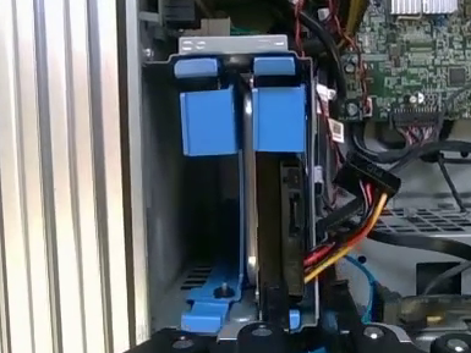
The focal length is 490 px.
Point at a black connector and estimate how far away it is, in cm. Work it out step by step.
Pixel: (360, 170)
Edge pixels: (342, 166), (392, 195)
Size in pixels = sqrt((392 - 342)**2 + (195 - 166)**2) = 58 px
Physical size ~ 2.3 cm
Depth = focal length * physical size / size in pixels = 490 * 2.3 / 58 = 19.4 cm
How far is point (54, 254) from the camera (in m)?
0.358
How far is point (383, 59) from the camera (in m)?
0.330
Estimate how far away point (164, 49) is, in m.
0.213
